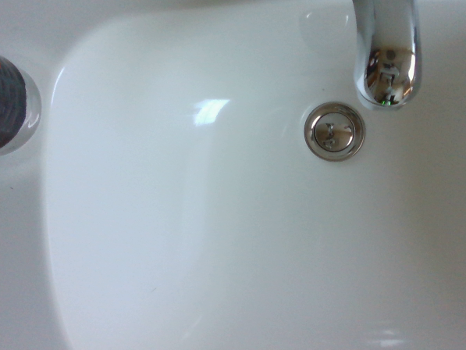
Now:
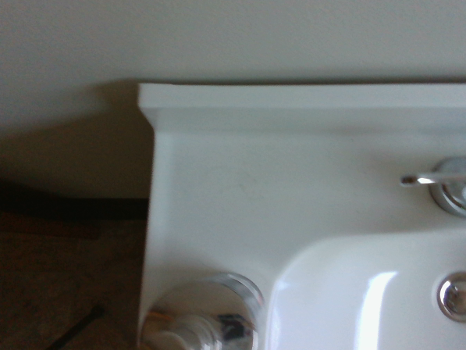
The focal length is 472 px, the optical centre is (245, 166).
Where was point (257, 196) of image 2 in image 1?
out of view
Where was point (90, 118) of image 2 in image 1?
out of view
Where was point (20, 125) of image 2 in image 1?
out of view
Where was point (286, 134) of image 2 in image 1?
out of view
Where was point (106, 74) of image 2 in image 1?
out of view
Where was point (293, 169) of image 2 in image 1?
out of view
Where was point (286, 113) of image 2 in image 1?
out of view
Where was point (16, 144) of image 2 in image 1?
out of view
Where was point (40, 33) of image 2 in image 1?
out of view
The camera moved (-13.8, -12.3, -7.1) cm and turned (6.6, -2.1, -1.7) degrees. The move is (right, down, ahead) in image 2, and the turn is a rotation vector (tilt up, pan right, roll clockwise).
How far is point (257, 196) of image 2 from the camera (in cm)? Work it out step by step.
Same point in image 1: out of view, so can't triangulate
Depth by eye ≈ 39.4 cm
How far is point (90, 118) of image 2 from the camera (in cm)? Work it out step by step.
Same point in image 1: out of view, so can't triangulate
Depth by eye ≈ 46.4 cm
